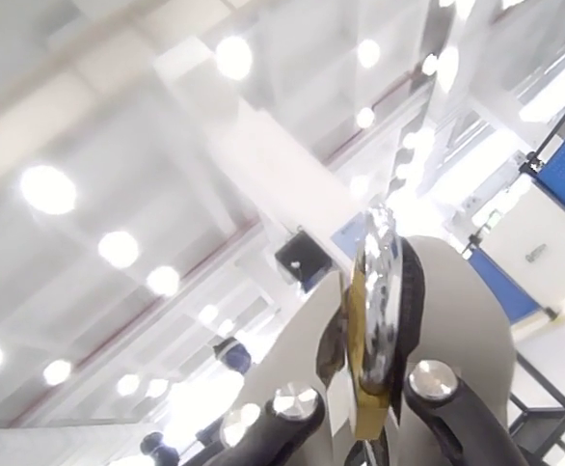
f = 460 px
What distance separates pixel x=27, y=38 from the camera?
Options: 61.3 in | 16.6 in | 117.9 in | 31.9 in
117.9 in
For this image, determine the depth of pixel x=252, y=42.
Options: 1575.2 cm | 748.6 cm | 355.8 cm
355.8 cm
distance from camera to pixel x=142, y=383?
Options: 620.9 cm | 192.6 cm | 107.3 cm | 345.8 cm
620.9 cm
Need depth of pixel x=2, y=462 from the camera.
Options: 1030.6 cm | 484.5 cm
484.5 cm
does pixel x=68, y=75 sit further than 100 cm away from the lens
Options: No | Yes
Yes
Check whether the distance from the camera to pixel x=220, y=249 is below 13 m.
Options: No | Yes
Yes
